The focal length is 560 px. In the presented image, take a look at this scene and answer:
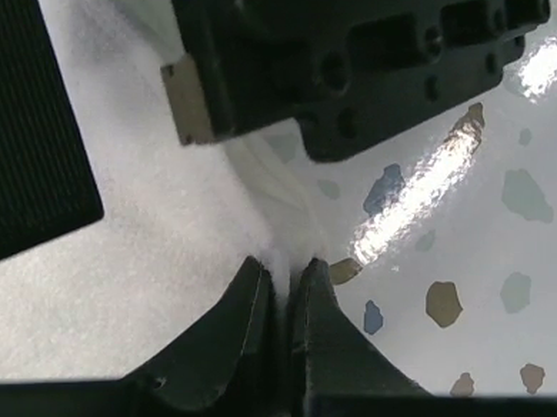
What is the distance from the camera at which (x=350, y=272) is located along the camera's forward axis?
18.3 cm

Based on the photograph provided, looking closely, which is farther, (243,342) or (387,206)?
(387,206)

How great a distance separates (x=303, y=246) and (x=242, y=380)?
10.7 centimetres

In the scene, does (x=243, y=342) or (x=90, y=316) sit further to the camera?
(x=90, y=316)

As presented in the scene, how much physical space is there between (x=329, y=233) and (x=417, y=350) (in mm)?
51

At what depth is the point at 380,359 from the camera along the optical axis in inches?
3.25

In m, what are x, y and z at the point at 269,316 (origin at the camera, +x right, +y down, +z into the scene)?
(-0.002, 0.019, 0.102)

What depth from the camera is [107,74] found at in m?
0.173

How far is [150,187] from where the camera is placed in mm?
179

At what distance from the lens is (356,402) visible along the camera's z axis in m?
0.033

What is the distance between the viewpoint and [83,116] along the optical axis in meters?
0.175

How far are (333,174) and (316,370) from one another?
10.6 cm

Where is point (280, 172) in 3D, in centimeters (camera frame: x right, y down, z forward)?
(0.1, -1.2, 17.8)

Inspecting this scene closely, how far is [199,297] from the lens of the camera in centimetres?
18.6

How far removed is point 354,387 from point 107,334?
5.30 inches

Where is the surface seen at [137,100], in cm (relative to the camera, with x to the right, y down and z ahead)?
(-4.3, -3.4, 17.4)

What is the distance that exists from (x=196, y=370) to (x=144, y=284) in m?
0.111

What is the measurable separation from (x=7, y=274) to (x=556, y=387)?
0.188m

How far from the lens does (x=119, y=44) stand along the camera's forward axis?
17.1 cm

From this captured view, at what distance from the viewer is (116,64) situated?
0.172 m
